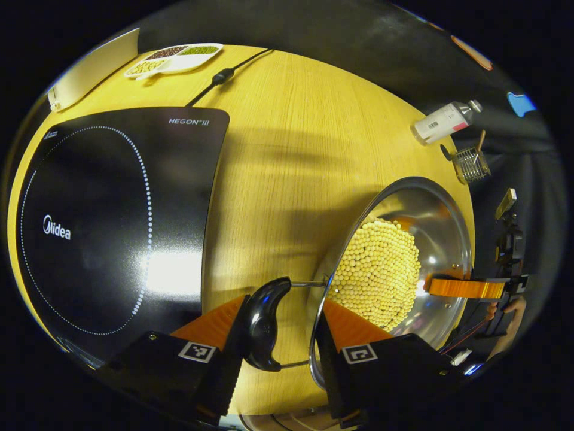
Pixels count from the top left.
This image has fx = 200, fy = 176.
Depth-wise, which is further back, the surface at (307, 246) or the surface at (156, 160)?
The surface at (307, 246) is further.

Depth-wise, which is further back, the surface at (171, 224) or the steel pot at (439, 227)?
The steel pot at (439, 227) is further.

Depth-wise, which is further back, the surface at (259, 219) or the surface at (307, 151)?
The surface at (307, 151) is further.

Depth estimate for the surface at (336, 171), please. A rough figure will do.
Roughly 21 cm.

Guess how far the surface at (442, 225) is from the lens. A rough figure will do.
The camera is 19 cm from the surface at (442, 225).

